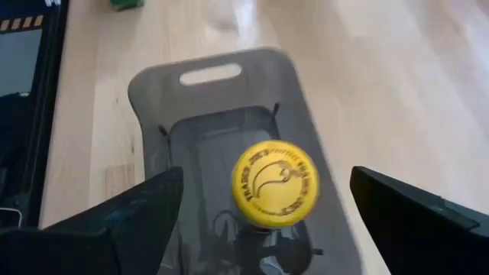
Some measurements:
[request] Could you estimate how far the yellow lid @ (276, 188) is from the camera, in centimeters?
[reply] 13.3 cm
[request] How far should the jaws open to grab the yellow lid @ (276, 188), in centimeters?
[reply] 4.7 cm
